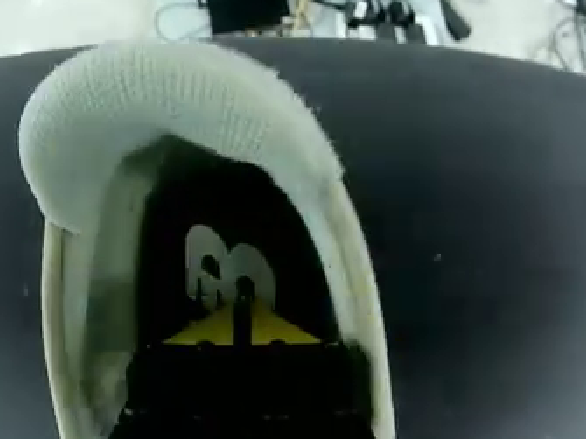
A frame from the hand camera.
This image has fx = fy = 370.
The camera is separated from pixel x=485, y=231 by 169 mm.
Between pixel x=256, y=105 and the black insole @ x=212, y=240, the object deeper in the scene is the black insole @ x=212, y=240.
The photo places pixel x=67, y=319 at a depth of 77 mm.
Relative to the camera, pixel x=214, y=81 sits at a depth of 64 mm.
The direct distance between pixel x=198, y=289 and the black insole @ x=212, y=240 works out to 19 mm.
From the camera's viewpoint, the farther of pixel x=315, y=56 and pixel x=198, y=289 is pixel x=315, y=56.
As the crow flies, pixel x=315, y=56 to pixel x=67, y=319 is 148 mm.
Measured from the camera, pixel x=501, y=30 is 1008 mm away.
